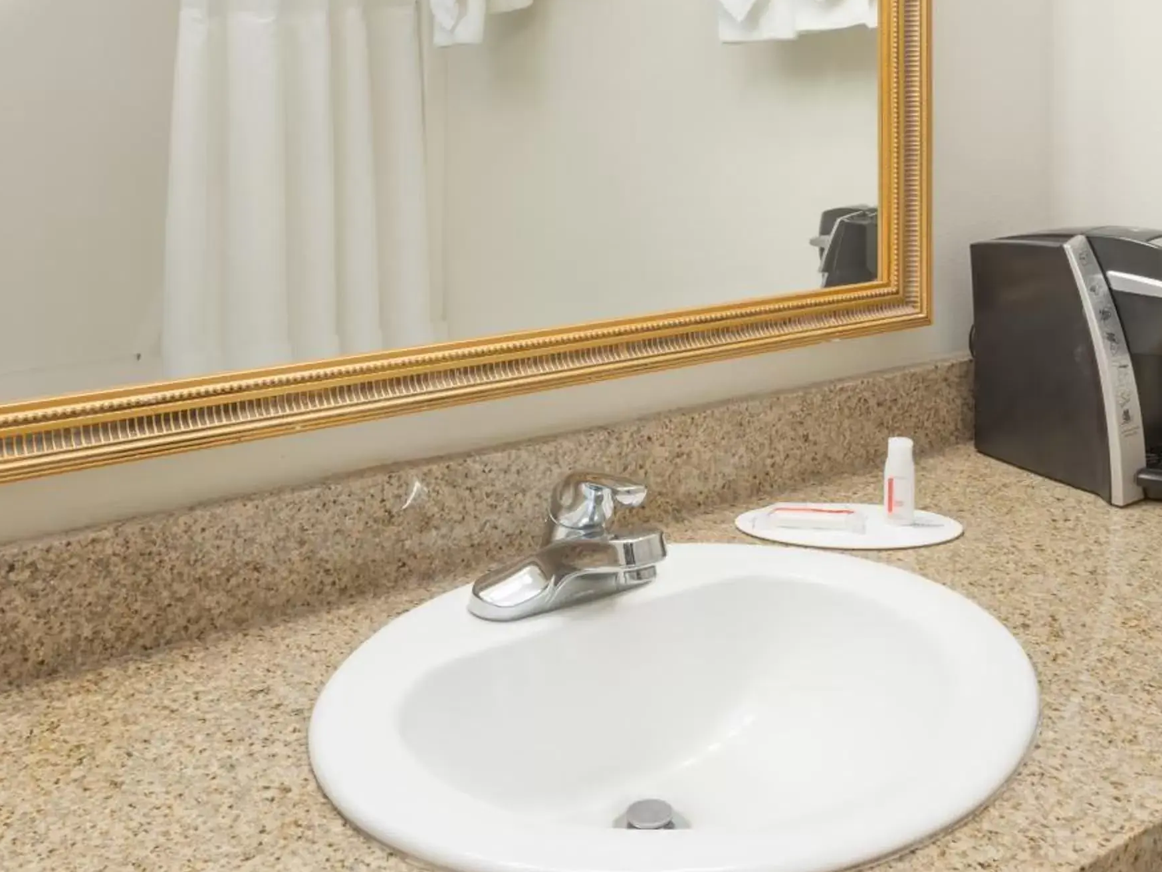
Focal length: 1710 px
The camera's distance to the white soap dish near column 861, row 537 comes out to 1.45 m.
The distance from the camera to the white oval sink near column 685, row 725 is 1.33 m.
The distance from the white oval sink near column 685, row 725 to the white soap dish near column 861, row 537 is 0.24 m.
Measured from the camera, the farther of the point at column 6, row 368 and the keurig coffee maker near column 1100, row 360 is the keurig coffee maker near column 1100, row 360.
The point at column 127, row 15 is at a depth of 1.19 m.
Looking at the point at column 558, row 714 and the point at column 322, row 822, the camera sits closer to the point at column 322, row 822.
